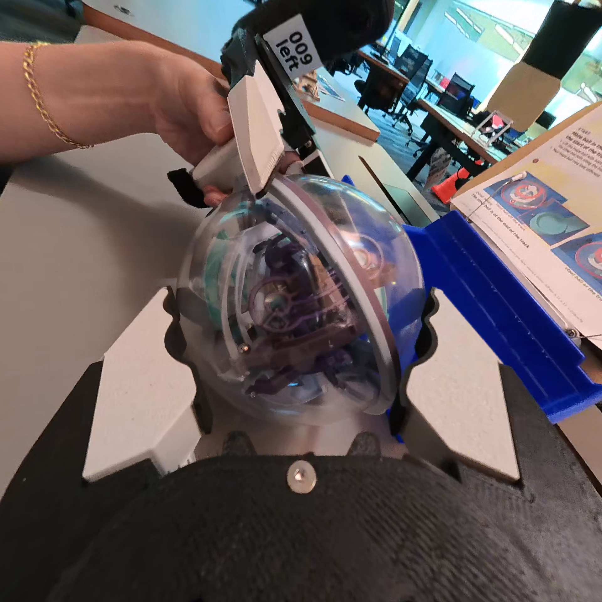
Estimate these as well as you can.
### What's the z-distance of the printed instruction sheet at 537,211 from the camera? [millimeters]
340 mm

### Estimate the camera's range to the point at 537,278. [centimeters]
31.1 cm

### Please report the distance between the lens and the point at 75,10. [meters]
2.125 m

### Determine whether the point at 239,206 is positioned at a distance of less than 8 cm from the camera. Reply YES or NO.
NO

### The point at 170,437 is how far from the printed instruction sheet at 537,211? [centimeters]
47.4 cm

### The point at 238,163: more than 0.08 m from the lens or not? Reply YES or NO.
YES

